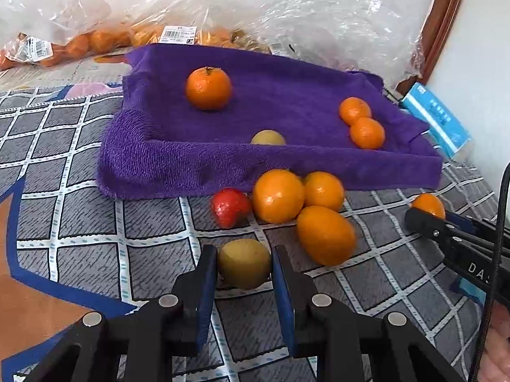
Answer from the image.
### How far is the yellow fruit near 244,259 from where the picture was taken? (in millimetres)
108 mm

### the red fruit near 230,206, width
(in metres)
0.022 m

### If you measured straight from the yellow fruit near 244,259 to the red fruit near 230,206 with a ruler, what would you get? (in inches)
1.6 in

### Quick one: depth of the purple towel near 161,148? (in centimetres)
13.0 cm

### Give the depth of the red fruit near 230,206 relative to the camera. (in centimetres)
14.1 cm

